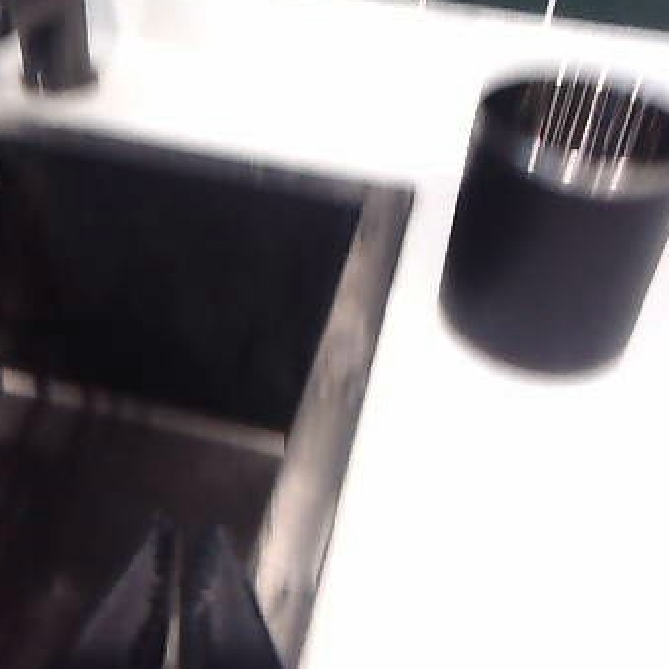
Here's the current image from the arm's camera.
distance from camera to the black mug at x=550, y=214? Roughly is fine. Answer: 329 millimetres
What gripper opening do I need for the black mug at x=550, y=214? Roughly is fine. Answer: 79 millimetres
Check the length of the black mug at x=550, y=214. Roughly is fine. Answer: 125 millimetres
